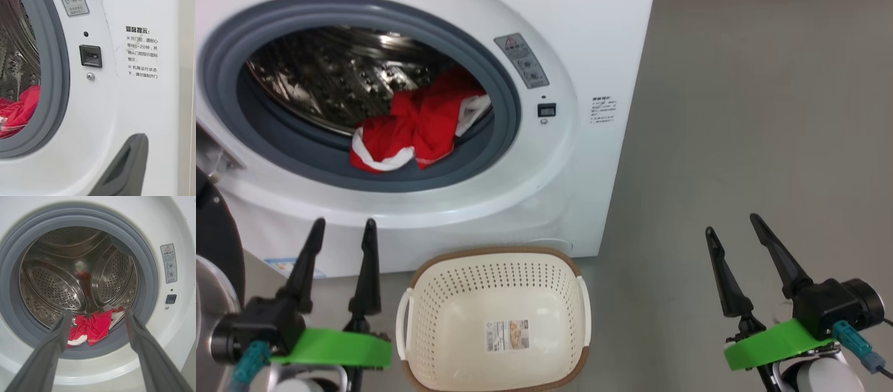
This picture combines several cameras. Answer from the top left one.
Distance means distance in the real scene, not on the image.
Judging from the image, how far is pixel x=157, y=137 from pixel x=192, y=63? 3.4 inches
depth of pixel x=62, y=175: 17.2 inches
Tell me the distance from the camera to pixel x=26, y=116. 19.0 inches
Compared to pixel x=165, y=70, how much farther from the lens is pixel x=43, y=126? 5.3 inches
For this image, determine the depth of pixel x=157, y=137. 12.3 inches
